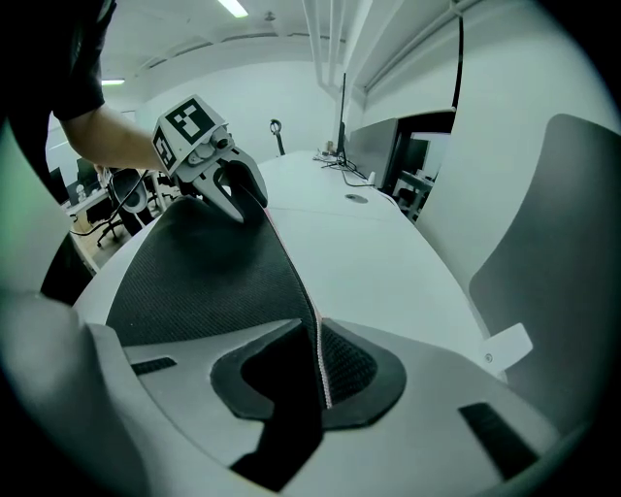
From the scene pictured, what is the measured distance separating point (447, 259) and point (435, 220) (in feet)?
0.573

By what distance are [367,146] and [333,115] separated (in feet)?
8.424

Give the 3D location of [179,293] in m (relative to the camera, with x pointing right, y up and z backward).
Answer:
(-0.150, -0.054, -0.128)

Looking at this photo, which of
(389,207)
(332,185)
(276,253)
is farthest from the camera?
(332,185)

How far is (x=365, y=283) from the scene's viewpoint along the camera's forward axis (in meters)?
0.166

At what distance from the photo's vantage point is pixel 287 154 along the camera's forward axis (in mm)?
1371

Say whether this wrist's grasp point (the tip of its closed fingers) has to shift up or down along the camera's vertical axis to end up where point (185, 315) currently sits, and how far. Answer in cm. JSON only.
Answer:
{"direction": "down", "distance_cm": 2.0}

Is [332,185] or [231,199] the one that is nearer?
[231,199]

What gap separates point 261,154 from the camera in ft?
8.814

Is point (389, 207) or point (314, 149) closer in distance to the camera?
point (389, 207)

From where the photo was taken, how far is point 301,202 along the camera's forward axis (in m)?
0.343

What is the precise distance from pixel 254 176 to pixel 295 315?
8.57 inches

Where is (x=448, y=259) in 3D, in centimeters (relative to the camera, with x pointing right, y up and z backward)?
(48.5, -4.8, -40.8)

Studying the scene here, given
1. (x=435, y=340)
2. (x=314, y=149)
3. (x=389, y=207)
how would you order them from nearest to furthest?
(x=435, y=340), (x=389, y=207), (x=314, y=149)

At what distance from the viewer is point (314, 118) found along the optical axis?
2263 millimetres

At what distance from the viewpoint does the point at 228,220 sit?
0.220 metres

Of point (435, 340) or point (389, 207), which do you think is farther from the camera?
point (389, 207)

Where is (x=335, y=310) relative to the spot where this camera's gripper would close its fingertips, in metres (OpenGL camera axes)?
(0.030, -0.010, -0.030)

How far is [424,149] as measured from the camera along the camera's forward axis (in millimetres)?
1250

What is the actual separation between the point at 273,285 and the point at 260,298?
19mm

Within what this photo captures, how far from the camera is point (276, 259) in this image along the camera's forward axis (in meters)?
0.179

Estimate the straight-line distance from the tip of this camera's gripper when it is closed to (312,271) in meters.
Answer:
0.073

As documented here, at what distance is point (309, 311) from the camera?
0.131m

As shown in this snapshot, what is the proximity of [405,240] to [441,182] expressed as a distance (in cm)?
47.9

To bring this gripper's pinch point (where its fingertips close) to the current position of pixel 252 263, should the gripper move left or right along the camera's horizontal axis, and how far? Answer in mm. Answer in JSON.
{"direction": "left", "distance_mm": 65}

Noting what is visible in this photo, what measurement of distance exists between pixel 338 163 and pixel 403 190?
82.35 inches

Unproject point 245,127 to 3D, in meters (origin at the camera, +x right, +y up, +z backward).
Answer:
(-1.372, 2.425, -2.353)
